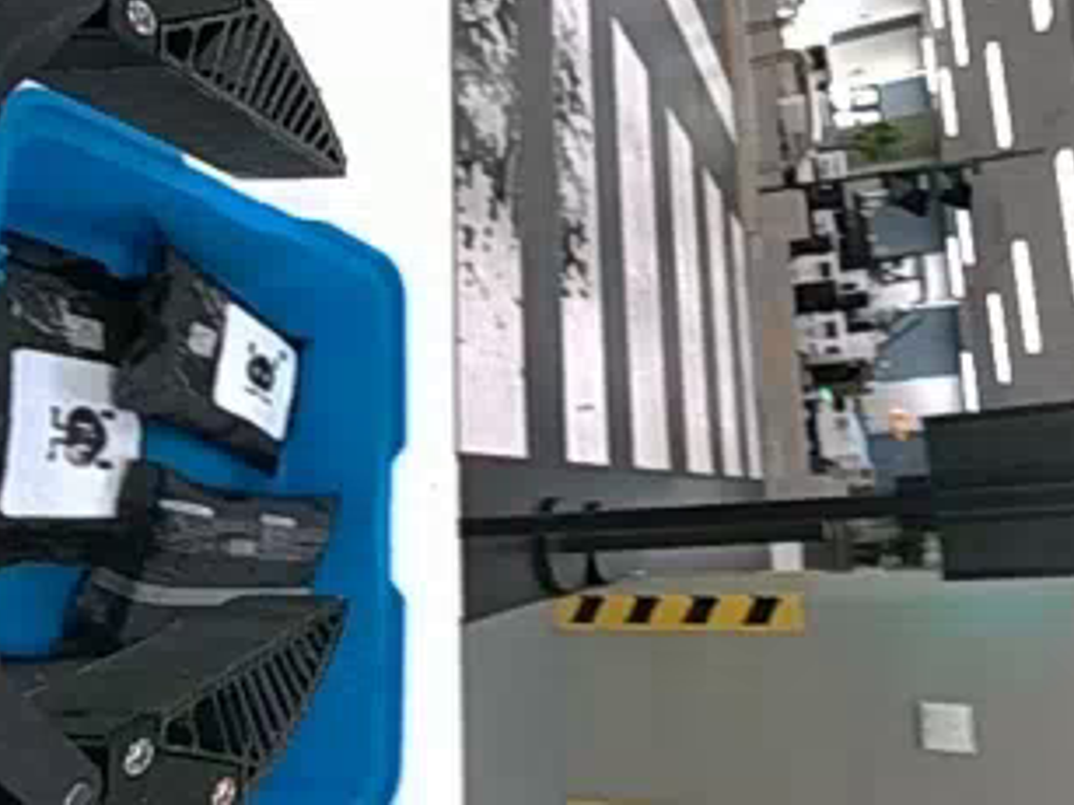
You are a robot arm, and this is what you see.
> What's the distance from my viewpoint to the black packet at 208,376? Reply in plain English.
Around 14.5 inches.
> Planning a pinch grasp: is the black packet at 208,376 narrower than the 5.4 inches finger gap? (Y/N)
Y
